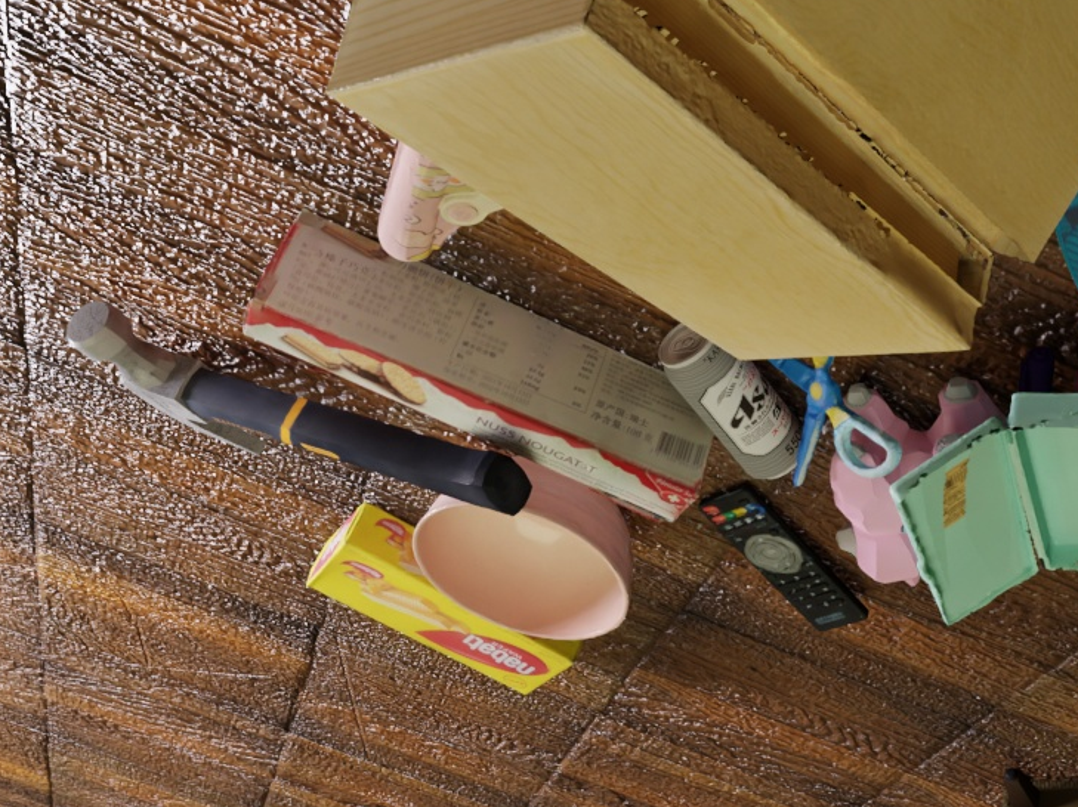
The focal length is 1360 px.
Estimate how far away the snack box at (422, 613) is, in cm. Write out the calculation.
Edges: (326, 540), (571, 664)
True span ≈ 21.2 cm
Span in the image = √((571 − 326)² + (664 − 540)²) = 275 px
Depth = focal length × true span / span in the image = 1360 × 21.2 / 275 = 104.8 cm
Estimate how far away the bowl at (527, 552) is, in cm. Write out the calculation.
Edges: (412, 548), (631, 549)
True span ≈ 14.7 cm
Span in the image = √((631 − 412)² + (549 − 548)²) = 219 px
Depth = focal length × true span / span in the image = 1360 × 14.7 / 219 = 91.3 cm
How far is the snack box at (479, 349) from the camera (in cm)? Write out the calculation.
Edges: (265, 269), (704, 464)
True span ≈ 28.1 cm
Span in the image = √((704 − 265)² + (464 − 269)²) = 480 px
Depth = focal length × true span / span in the image = 1360 × 28.1 / 480 = 79.6 cm
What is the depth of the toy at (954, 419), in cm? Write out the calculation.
Edges: (875, 390), (877, 582)
True span ≈ 11.3 cm
Span in the image = √((877 − 875)² + (582 − 390)²) = 192 px
Depth = focal length × true span / span in the image = 1360 × 11.3 / 192 = 80.0 cm
